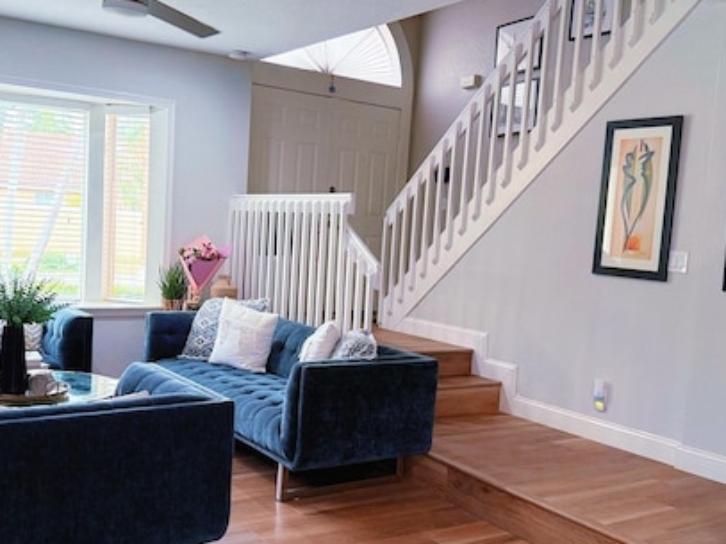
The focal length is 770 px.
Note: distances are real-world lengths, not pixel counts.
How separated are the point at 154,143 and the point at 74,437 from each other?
3928mm

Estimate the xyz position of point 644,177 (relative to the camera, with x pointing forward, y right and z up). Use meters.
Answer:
(4.44, 1.59, 0.53)

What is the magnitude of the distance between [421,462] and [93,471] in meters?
2.16

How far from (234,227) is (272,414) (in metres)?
2.54

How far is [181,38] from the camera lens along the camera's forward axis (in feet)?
17.9

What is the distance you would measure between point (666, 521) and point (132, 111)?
4568mm

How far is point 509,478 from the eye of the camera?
377 centimetres

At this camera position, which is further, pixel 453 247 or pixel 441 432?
pixel 453 247

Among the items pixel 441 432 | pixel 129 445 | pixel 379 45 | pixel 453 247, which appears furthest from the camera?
pixel 379 45

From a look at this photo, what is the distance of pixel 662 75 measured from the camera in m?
4.38

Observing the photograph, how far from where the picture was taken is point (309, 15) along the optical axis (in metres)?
4.67

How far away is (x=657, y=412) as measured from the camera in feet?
14.2

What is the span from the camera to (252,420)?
395 cm

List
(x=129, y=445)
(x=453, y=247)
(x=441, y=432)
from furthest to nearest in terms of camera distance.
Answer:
(x=453, y=247)
(x=441, y=432)
(x=129, y=445)

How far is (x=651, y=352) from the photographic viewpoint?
4353mm

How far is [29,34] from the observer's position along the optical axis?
5.25 meters

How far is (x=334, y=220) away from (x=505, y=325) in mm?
1345

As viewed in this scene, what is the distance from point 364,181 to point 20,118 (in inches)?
114

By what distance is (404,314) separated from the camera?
600cm

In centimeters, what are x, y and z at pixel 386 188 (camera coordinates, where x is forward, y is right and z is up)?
(718, 21, 77)

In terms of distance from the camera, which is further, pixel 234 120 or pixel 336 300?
pixel 234 120

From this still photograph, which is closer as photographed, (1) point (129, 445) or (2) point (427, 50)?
(1) point (129, 445)

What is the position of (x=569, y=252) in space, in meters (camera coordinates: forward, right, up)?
(4.81, 1.27, 0.12)
